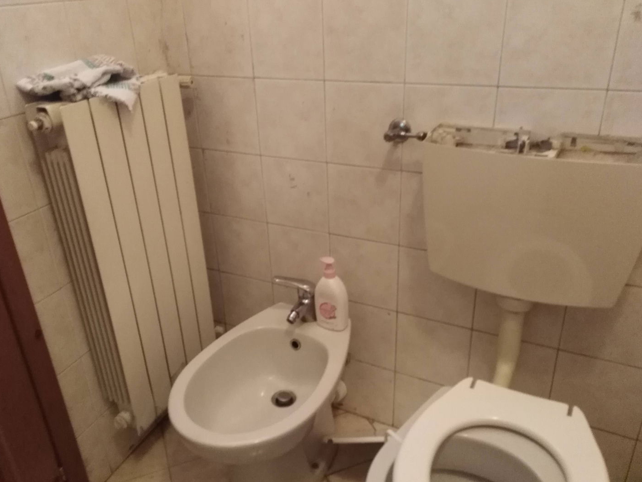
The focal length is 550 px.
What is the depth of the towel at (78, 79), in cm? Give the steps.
Edges: (16, 82), (137, 96)
Physical size ~ 26.4 cm
Size in pixels = sqrt((137 - 16)**2 + (96 - 82)**2) = 122 px
Depth = focal length * physical size / size in pixels = 550 * 26.4 / 122 = 119.0 cm
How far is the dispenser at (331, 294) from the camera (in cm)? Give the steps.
Edges: (329, 256), (333, 331)
Physical size ~ 19.3 cm
Size in pixels = sqrt((333 - 329)**2 + (331 - 256)**2) = 75 px
Depth = focal length * physical size / size in pixels = 550 * 19.3 / 75 = 141.5 cm
